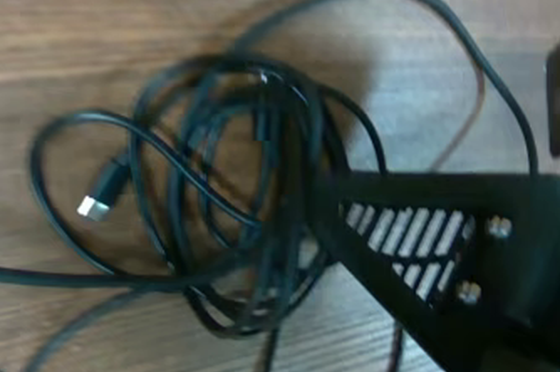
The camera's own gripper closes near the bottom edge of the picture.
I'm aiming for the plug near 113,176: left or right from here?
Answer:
left
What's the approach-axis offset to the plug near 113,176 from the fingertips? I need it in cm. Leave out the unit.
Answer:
10.8
